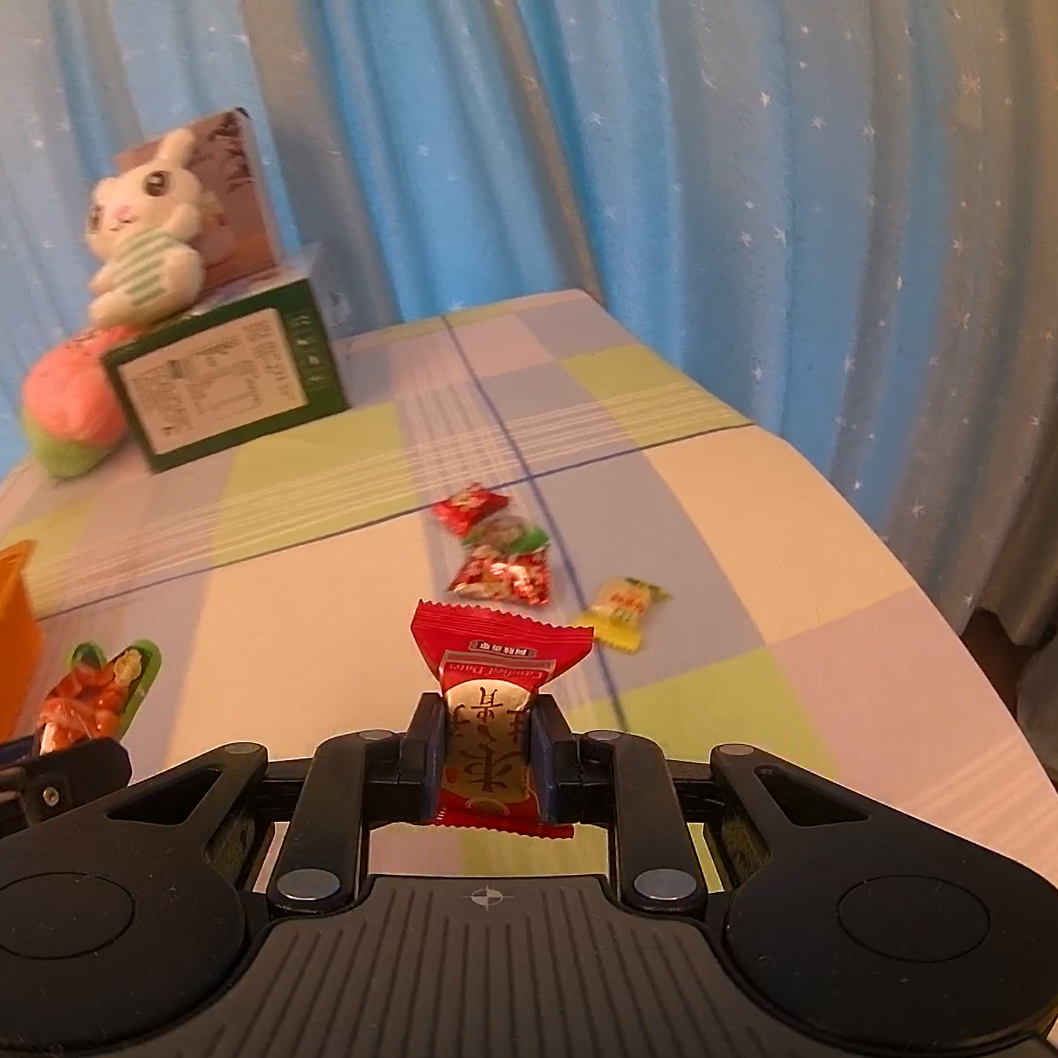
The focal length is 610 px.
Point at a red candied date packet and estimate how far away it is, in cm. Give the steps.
Pixel: (489, 659)
Endpoints: (482, 828), (504, 612)
Span in the image = sqrt((504 - 482)**2 + (828 - 612)**2) = 217 px
True span ~ 5.6 cm
Depth = focal length * true span / span in the image = 610 * 5.6 / 217 = 15.7 cm
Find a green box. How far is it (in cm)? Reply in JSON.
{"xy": [227, 373], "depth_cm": 48.0}
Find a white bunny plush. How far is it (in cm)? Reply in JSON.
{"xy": [142, 222], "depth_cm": 41.8}
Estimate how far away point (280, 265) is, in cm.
53.3
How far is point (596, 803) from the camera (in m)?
0.091
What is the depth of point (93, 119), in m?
0.594
